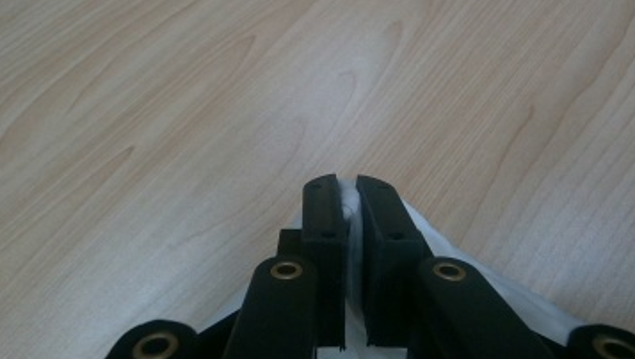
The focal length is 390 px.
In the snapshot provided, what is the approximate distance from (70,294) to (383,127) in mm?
178

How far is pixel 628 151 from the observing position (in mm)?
212

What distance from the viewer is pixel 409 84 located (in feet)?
0.738

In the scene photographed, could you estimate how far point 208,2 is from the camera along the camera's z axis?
0.246 meters

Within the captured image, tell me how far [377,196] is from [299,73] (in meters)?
0.150

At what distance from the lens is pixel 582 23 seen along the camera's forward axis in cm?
24.4

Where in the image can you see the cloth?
(353,221)

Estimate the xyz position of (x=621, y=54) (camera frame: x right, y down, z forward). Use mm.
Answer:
(184, -76, 236)

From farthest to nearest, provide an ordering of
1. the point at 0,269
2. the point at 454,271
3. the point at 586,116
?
the point at 586,116
the point at 0,269
the point at 454,271

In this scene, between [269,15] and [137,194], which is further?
[269,15]

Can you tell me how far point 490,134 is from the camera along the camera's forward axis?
0.214 m

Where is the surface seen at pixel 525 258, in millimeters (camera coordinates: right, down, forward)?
(100, 38, 187)

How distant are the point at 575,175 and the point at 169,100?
0.226 metres

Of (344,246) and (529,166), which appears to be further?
(529,166)

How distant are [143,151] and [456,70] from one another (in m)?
0.185

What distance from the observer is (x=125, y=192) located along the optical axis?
0.197 m

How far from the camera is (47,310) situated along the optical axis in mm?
176

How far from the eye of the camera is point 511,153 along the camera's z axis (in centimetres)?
21.0
